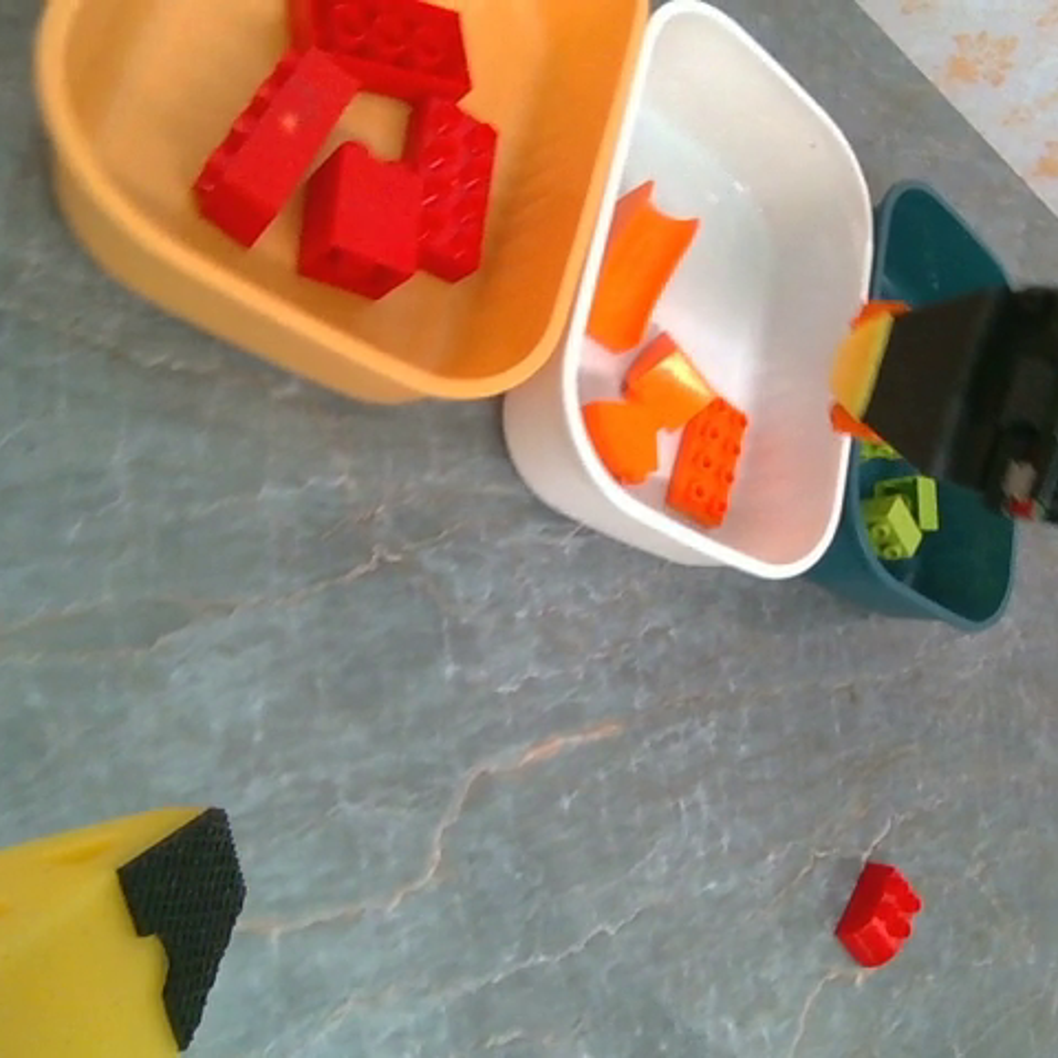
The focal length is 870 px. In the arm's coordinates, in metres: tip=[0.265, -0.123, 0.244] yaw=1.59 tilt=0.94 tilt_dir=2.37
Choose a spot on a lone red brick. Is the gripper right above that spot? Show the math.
Lone red brick: at (882, 911)
Where the gripper would land: (134, 737)
Gap right in the picture ≈ 0.364 m
Gap up in the picture ≈ -0.116 m
Picture right, in the arm's axes = (cos(yaw), sin(yaw)) = (cos(1.59), sin(1.59)) = (-0.019, 1.000)
Picture up, in the arm's axes = (-sin(yaw), cos(yaw)) = (-1.000, -0.019)
Move = gap right × picture right + gap up × picture up = 0.364 × (-0.019, 1.000) + (-0.116) × (-1.000, -0.019) = (0.109, 0.366) m
Goal = tip + move = (0.265, -0.123) + (0.109, 0.366) = (0.374, 0.243) m
Distance to move = √(0.109² + 0.366²) = 0.382 m
Lined up (within 0.02 m)? 0.382 ≥ 0.02, so no
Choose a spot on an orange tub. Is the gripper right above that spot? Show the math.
Orange tub: at (150, 109)
Where the gripper would land: (134, 737)
Gap right in the picture ≈ -0.010 m
Gap up in the picture ≈ 0.203 m
Picture right, in the arm's axes = (cos(yaw), sin(yaw)) = (cos(1.59), sin(1.59)) = (-0.019, 1.000)
Picture up, in the arm's axes = (-sin(yaw), cos(yaw)) = (-1.000, -0.019)
Move = gap right × picture right + gap up × picture up = -0.010 × (-0.019, 1.000) + 0.203 × (-1.000, -0.019) = (-0.203, -0.014) m
Goal = tip + move = (0.265, -0.123) + (-0.203, -0.014) = (0.062, -0.137) m
Distance to move = √((-0.203)² + (-0.014)²) = 0.203 m
Lined up (within 0.02 m)? 0.203 ≥ 0.02, so no
